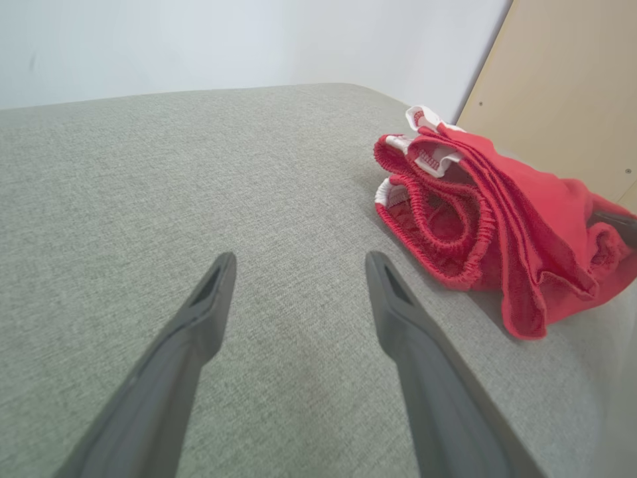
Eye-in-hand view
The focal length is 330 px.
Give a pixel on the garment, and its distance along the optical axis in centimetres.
(x=496, y=212), 18.2 cm

